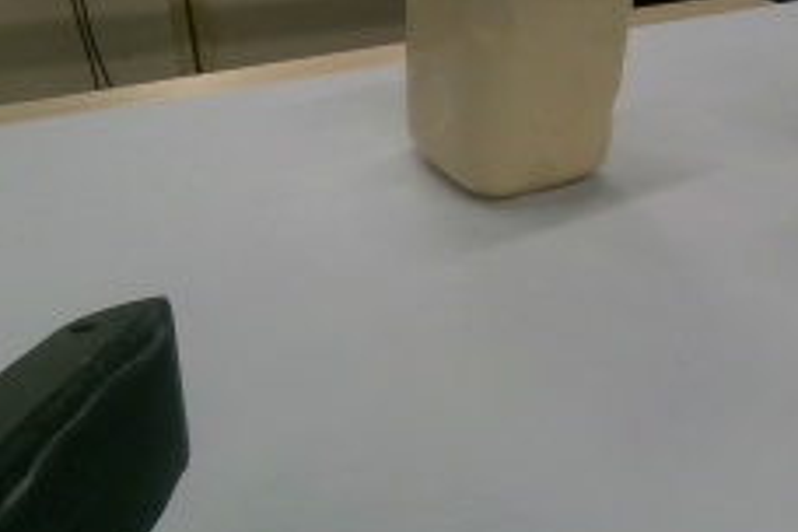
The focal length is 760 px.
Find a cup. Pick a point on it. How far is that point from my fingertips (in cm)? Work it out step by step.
Where the fingertips would meet: at (528, 320), depth ≈ 11.2 cm
Cup: at (516, 5), depth ≈ 29.2 cm
Ahead = object depth - fingertip depth = 29.2 - 11.2 = 18.0 cm
Right of the fingertips ≈ 1.3 cm
Down from the fingertips ≈ -11.1 cm
Straight-line distance = √(ahead² + right² + down²) = √(18.0² + 1.3² + (-11.1)²) = 21.2 cm
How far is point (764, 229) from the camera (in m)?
0.337
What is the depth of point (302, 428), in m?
0.227
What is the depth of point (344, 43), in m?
1.670
